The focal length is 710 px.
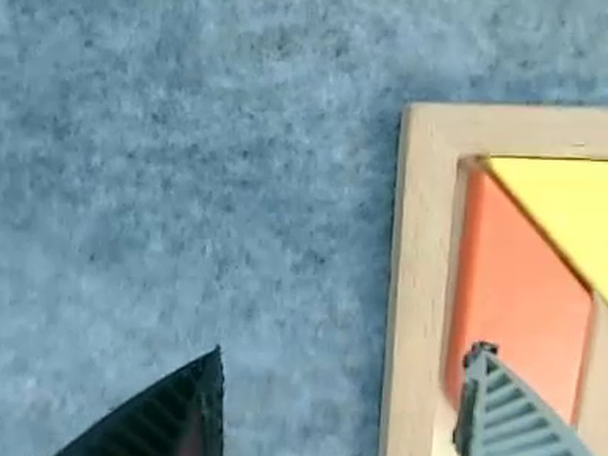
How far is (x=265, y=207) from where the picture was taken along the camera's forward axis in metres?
0.14

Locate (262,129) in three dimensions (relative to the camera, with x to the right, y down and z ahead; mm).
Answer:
(-8, -20, 141)

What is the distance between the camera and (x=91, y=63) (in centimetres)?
13.6

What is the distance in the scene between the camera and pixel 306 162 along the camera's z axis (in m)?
0.14

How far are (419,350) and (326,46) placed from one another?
0.206ft

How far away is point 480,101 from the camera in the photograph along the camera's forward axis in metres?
0.14

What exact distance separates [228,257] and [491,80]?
63 mm

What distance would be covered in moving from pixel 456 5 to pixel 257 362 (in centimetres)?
8.2

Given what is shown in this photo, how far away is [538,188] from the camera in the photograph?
0.14 m

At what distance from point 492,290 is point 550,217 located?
0.058ft

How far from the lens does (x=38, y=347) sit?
14.7 cm

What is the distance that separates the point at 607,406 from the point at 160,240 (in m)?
0.10

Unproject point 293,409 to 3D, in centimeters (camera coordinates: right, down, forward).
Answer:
(-0.2, 4.0, 15.3)

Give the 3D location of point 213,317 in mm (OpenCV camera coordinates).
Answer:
(-19, 19, 148)

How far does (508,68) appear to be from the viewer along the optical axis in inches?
5.57

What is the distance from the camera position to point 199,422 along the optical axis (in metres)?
0.11

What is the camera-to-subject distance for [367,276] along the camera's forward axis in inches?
5.83

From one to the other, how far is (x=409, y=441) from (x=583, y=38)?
87 millimetres
